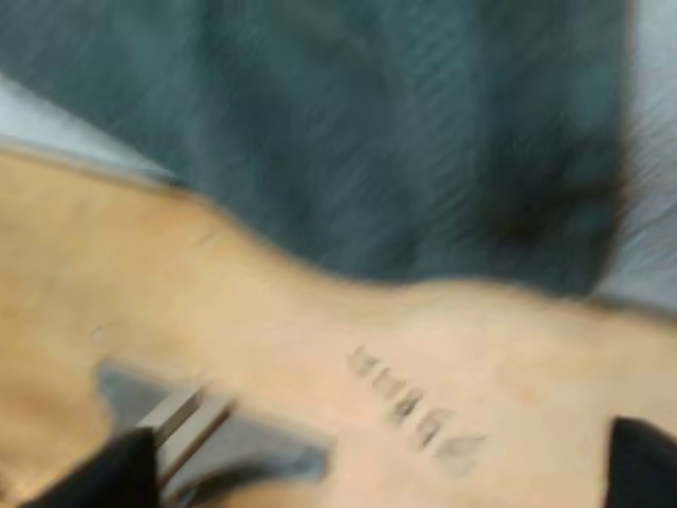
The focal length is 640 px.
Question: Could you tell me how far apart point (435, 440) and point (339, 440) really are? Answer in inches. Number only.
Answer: 2.0

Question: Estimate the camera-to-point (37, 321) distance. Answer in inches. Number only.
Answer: 14.6

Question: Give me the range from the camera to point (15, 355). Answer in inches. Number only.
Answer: 15.5

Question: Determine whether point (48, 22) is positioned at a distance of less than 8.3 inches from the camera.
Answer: No

